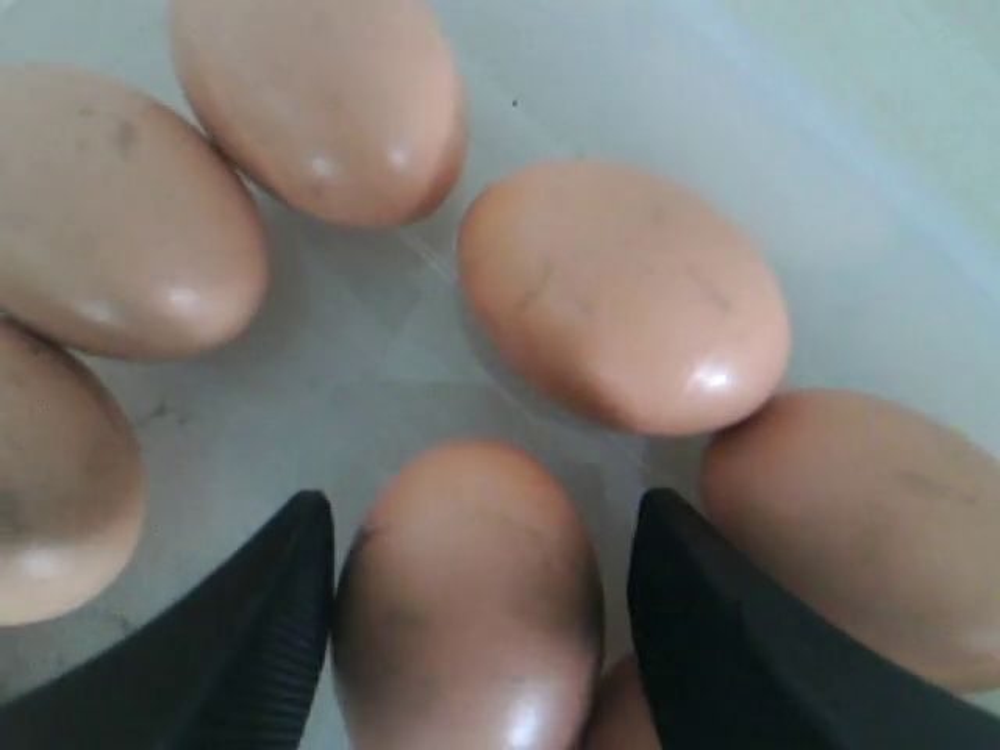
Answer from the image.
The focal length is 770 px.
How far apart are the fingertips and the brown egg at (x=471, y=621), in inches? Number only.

0.8

